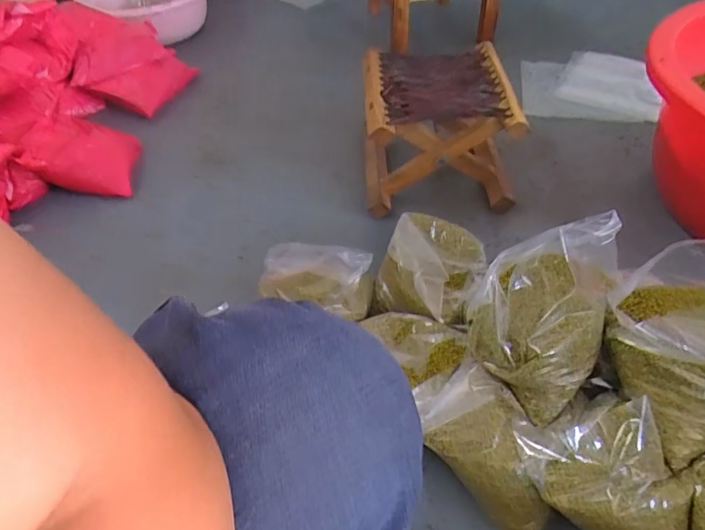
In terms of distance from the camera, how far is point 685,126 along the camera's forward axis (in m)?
0.745

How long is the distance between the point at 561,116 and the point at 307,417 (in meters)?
1.085

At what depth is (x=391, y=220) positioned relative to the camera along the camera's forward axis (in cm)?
87.2

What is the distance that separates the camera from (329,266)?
60.9 centimetres

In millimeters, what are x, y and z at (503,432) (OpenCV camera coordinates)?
(163, 180, 531)

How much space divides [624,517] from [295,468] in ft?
1.396

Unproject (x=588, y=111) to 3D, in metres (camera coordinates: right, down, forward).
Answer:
(0.523, -0.341, 1.095)

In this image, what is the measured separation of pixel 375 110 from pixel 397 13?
46.9 cm

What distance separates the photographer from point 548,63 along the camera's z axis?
1208 mm

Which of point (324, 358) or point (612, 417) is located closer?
point (324, 358)

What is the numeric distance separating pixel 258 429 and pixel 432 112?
0.686 metres

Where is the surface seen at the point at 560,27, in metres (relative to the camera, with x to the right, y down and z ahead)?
(0.526, -0.601, 1.250)

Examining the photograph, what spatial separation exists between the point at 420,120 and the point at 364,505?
694mm

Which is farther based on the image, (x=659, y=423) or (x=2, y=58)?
(x=2, y=58)

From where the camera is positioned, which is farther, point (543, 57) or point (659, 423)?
point (543, 57)

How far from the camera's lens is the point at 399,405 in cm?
23.0

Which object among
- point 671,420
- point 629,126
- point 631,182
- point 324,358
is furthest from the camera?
point 629,126

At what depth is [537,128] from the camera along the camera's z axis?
98.2cm

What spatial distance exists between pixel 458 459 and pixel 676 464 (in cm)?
22.0

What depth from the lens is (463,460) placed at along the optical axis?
528 mm

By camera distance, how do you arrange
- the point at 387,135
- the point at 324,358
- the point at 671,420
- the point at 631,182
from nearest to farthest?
the point at 324,358 → the point at 671,420 → the point at 387,135 → the point at 631,182

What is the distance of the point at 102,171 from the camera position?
0.974 meters

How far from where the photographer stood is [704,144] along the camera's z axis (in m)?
0.713
